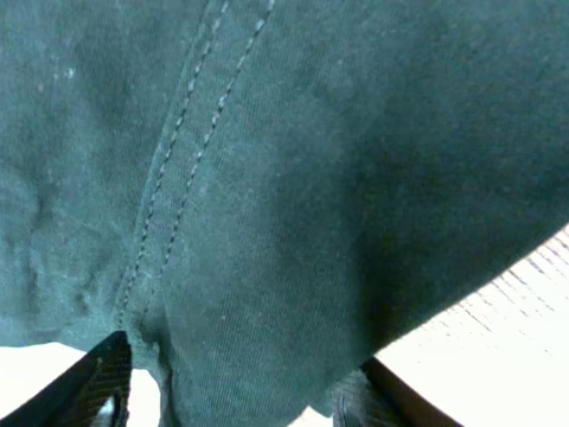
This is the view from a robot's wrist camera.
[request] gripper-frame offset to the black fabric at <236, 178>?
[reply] 0.1 in right, 1.6 in up, 0.6 in forward
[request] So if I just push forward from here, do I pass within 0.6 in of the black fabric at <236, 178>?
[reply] No
